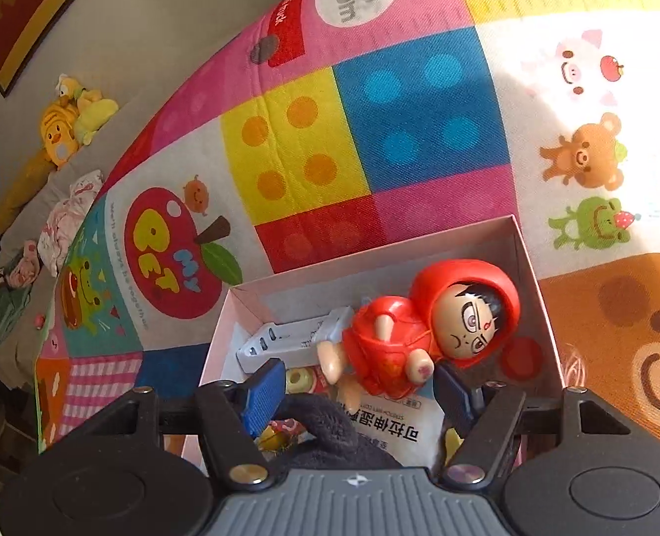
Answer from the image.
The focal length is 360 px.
### Does the spot at pixel (545, 179) lie farther from the camera than the spot at pixel (379, 321)? Answer in JSON.
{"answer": true}

### Which one is closer to the lens, the spot at pixel (506, 86) or the spot at pixel (547, 493), in this image? Answer in JSON.
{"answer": "spot at pixel (547, 493)"}

### The spot at pixel (388, 221) and the spot at pixel (480, 444): distance in inches? Answer in JSON.
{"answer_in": 8.4}

### Does the gap between the lens and the spot at pixel (388, 221) exceed 5 in? Answer in JSON.
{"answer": true}

